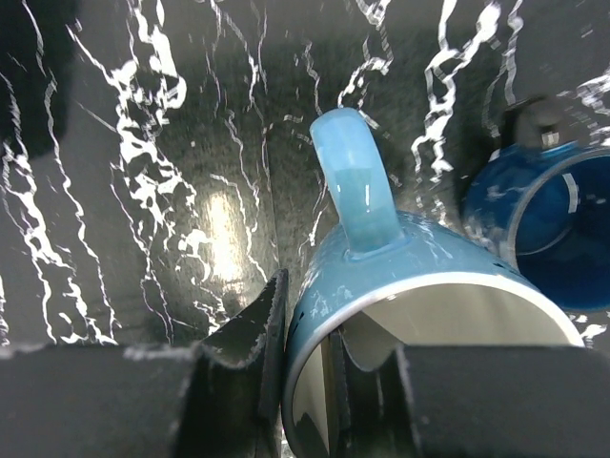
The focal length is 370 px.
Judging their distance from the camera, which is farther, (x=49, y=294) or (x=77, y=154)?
(x=49, y=294)

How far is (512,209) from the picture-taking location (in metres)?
0.20

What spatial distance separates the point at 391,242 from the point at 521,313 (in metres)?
0.04

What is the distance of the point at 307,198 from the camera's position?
28.0 centimetres

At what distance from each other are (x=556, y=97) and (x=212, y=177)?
248 mm

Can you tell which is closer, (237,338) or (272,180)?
(237,338)

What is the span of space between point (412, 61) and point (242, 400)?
25.6 centimetres

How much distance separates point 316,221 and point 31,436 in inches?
10.13

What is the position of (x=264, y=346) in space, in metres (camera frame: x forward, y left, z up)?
(0.078, 0.009, -0.024)

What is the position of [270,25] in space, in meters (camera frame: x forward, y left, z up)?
(0.250, 0.026, 0.140)

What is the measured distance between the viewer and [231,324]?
0.09 metres

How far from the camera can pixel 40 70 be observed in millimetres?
266

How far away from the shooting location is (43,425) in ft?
0.10

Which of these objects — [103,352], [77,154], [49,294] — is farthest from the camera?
[49,294]

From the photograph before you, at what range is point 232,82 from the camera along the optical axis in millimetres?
261

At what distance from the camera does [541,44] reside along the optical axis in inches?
9.57

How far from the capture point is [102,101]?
27.0 cm

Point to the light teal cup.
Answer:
(419,277)

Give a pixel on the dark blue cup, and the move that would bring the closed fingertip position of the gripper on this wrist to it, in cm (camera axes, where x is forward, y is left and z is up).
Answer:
(549,229), offset (11.9, -17.6, 2.2)
